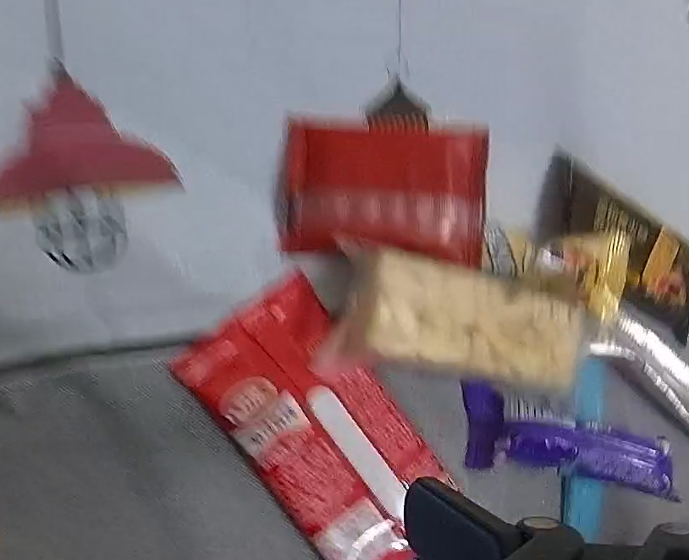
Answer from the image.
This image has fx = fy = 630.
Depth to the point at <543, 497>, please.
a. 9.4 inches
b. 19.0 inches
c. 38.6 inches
a
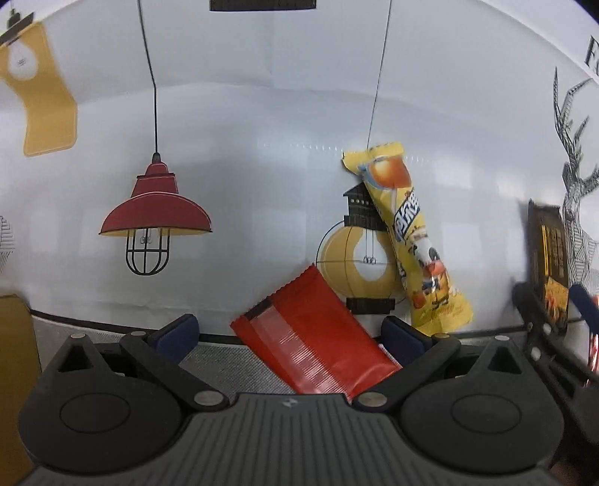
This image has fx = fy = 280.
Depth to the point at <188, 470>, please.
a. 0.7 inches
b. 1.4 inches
b
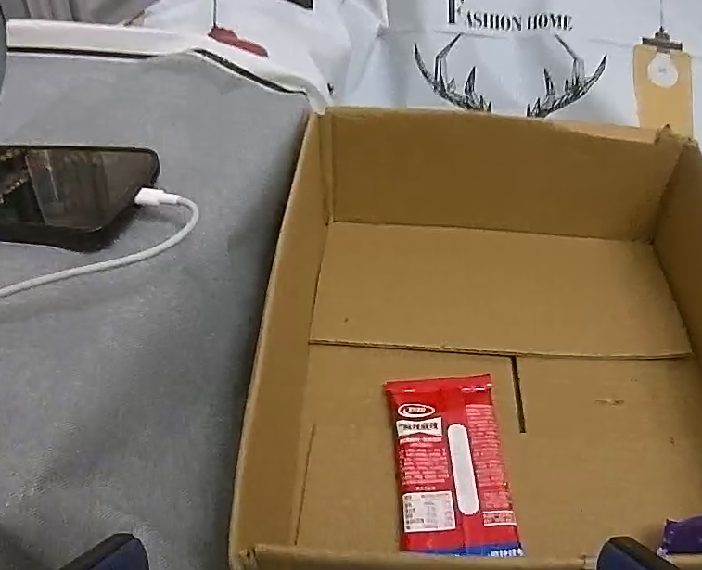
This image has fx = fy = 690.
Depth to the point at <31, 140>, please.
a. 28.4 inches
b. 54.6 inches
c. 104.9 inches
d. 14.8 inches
d
